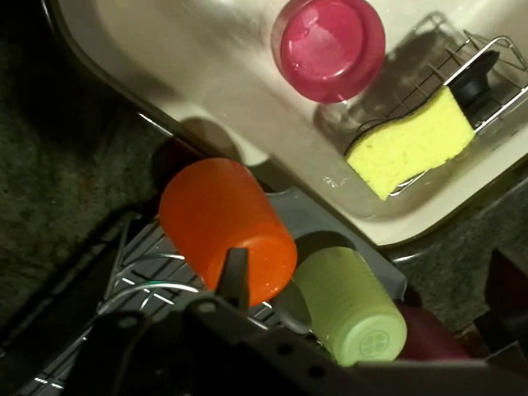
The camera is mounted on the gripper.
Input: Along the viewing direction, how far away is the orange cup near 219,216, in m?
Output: Roughly 0.262 m from the viewpoint.
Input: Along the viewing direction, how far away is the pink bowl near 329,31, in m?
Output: Roughly 0.520 m from the viewpoint.
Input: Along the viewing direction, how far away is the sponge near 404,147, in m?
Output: Roughly 0.440 m from the viewpoint.
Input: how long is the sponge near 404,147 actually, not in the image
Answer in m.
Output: I'd guess 0.113 m.
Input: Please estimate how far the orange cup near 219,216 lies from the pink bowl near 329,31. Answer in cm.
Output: That's roughly 35.0 cm.
